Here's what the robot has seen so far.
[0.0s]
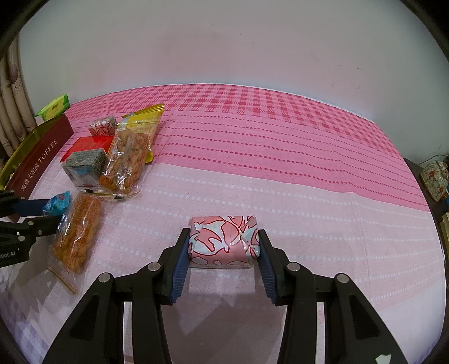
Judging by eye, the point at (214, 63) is 32.2 cm from the camera.
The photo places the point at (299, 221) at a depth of 13.5 cm.
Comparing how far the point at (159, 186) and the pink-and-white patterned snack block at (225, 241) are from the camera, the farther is the point at (159, 186).
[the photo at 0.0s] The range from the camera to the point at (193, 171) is 16.9 cm.
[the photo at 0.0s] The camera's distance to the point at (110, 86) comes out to 37.3 cm.
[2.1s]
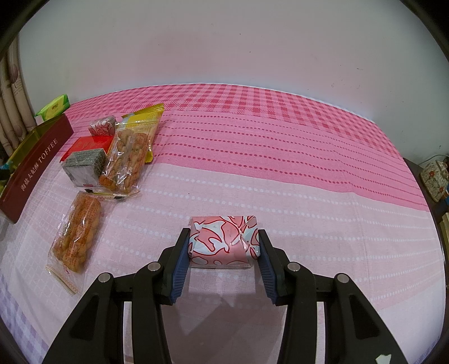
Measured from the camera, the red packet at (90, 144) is 18.6 cm away.
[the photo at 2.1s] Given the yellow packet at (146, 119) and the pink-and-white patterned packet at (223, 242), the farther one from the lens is the yellow packet.
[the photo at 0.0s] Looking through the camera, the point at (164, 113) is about 25.5 cm away.
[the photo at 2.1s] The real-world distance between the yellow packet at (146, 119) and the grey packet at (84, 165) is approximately 9.9 cm.
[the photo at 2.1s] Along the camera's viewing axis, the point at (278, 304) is 6.2 cm out.
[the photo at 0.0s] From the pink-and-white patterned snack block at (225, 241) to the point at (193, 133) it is 15.6 cm.
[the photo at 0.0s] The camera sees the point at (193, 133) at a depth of 21.2 cm.
